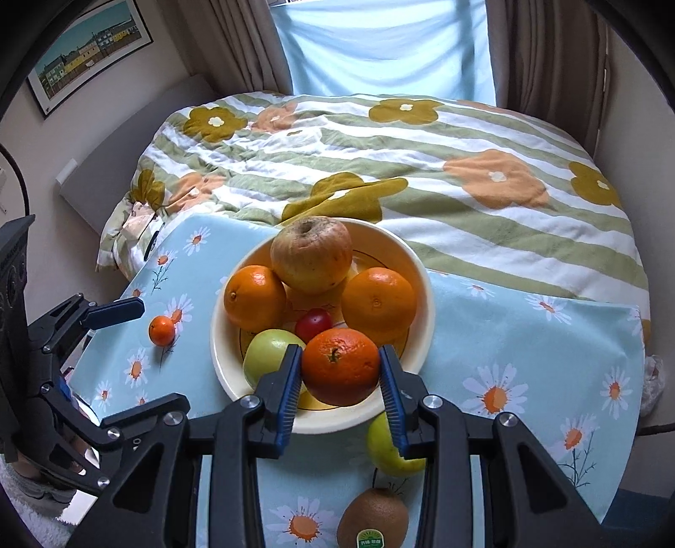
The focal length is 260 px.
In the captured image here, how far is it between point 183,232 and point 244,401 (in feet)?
1.313

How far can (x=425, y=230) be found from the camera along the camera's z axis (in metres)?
0.488

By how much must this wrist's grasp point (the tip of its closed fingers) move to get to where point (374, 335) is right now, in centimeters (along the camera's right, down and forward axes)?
(2.5, -0.2, 5.7)

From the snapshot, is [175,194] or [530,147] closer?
[530,147]

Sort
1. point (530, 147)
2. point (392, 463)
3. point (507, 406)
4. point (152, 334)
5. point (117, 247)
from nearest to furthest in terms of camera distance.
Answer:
point (392, 463) < point (507, 406) < point (152, 334) < point (530, 147) < point (117, 247)

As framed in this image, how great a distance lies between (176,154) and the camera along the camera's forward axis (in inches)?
33.84

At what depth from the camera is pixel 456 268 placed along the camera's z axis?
1.444 ft

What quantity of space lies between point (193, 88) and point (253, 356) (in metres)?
1.679

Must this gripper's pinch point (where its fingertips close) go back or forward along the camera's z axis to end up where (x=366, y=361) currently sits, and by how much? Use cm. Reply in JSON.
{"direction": "back", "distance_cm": 2.6}

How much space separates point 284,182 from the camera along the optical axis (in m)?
0.692

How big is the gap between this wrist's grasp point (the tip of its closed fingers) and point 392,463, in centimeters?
7.8

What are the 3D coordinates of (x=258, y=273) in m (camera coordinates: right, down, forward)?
(-0.069, -0.012, 0.215)

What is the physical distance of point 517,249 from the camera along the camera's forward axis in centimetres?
42.4

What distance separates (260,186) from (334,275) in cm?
62.8

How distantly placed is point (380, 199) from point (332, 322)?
38.5 centimetres

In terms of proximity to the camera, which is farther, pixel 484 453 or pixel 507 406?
pixel 507 406

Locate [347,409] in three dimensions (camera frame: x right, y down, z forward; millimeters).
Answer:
(7, 91, 179)

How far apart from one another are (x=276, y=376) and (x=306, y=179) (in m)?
0.675

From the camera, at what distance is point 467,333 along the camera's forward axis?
0.666 feet

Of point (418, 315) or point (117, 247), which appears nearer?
point (418, 315)

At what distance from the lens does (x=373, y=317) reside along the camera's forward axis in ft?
0.595

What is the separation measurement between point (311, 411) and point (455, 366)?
12.3 cm

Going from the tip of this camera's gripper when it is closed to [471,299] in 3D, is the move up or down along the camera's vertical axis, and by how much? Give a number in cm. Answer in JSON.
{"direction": "up", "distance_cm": 2.6}

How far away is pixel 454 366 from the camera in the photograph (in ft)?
0.628

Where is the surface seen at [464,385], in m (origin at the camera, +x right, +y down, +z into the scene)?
(0.102, 0.079, 0.181)

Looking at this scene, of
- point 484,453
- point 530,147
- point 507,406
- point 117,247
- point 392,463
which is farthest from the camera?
point 117,247

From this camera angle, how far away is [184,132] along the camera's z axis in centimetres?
87.1
